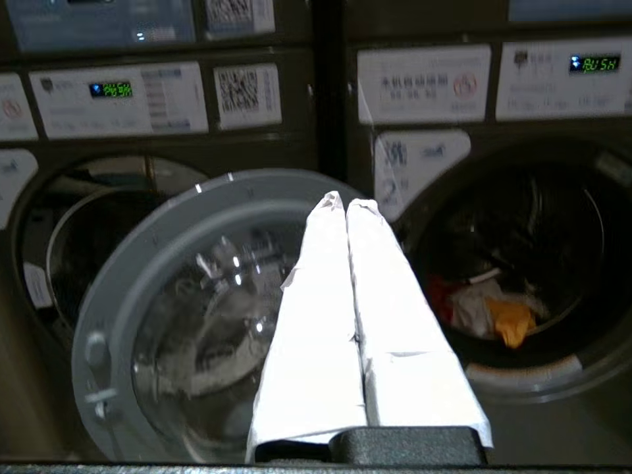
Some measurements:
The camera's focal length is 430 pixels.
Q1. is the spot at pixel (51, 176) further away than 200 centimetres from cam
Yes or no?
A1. no

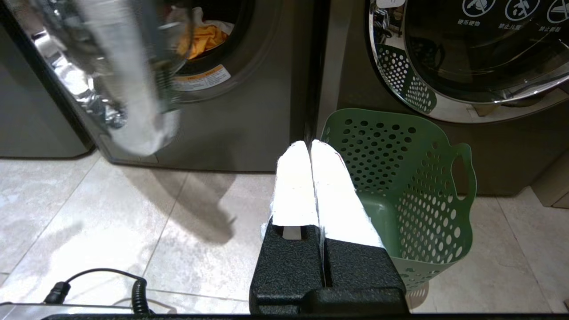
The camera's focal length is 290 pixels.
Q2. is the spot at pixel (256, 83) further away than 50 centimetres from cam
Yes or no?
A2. yes

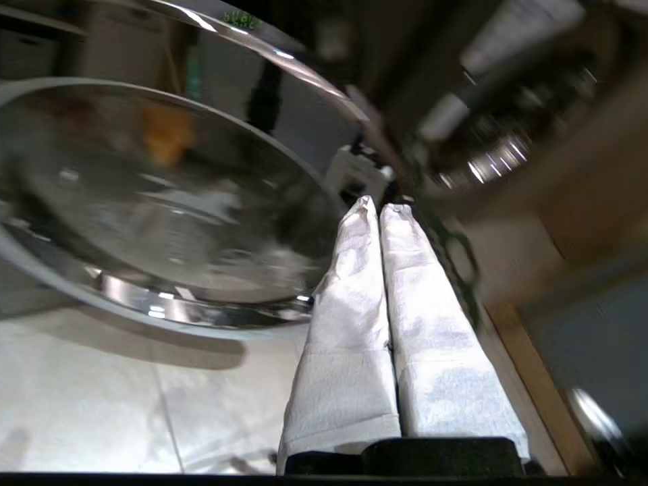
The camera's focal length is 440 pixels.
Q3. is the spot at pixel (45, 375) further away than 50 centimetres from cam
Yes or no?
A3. yes

